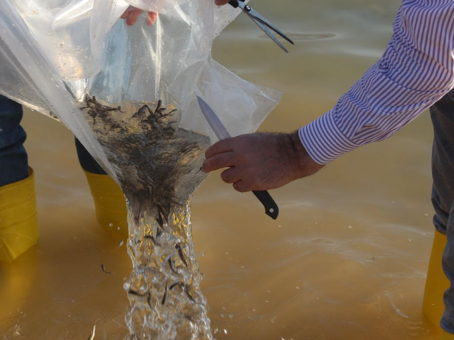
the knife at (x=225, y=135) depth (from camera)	1.457 m
